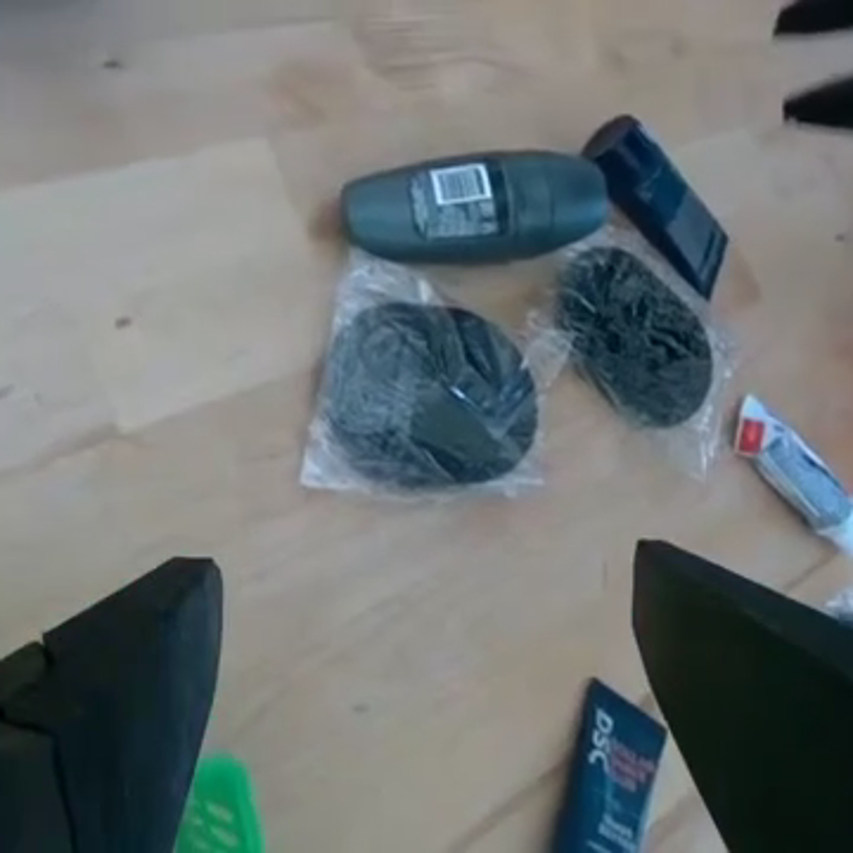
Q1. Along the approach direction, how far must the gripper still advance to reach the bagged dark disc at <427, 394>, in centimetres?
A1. 19.3

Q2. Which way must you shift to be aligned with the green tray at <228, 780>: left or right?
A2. left

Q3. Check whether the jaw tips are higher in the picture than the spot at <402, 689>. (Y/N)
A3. Y

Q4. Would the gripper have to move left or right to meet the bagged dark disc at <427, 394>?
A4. right

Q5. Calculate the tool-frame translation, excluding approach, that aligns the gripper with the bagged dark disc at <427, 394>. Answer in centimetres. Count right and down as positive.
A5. [1.9, 3.3]

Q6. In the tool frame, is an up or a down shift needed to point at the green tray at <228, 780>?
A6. down

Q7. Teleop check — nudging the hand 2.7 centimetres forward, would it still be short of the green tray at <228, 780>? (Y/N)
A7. Y

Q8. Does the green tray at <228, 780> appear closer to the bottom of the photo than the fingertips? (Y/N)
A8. Y

